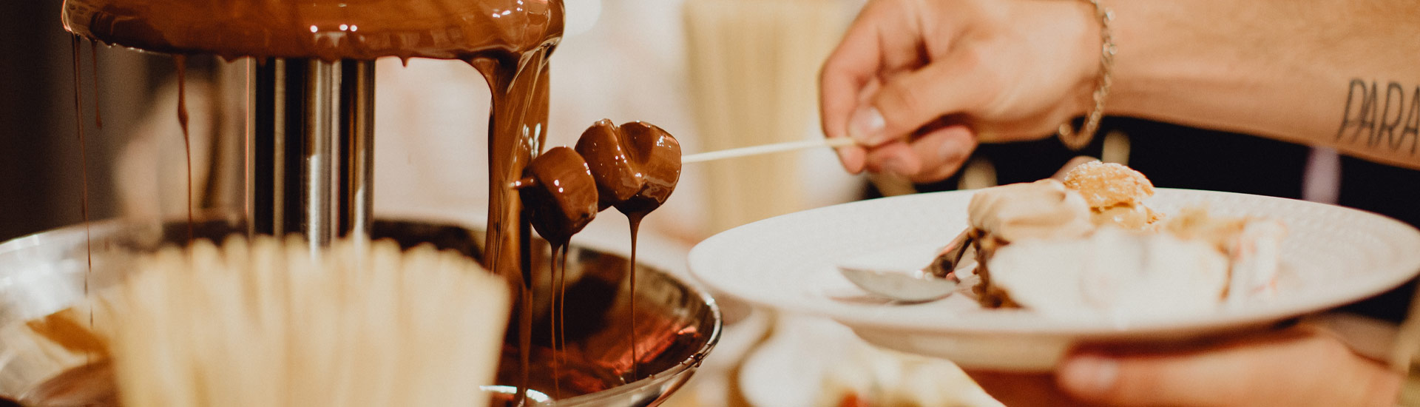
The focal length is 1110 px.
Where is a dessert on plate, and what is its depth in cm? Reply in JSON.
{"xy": [1114, 248], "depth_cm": 38.2}
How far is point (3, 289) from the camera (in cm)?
44.0
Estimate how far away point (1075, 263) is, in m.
0.382
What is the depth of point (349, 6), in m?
0.345
